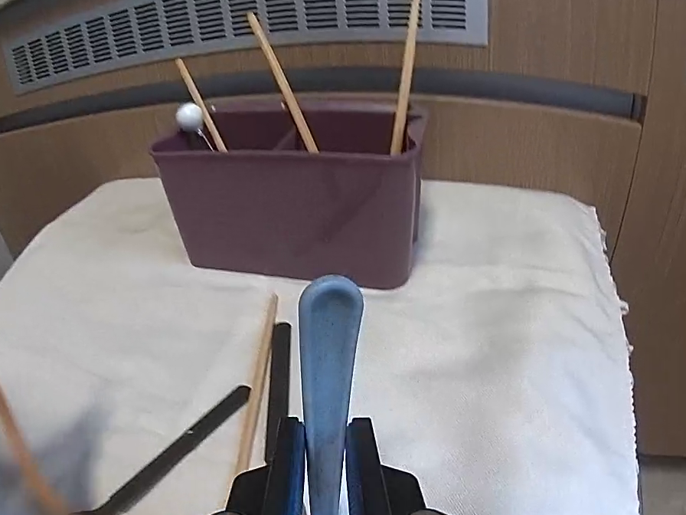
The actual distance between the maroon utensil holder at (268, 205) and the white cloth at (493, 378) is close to 0.18 meters.
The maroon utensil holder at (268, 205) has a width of 0.12 meters.
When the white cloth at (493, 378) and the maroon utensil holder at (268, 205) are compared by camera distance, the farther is the maroon utensil holder.
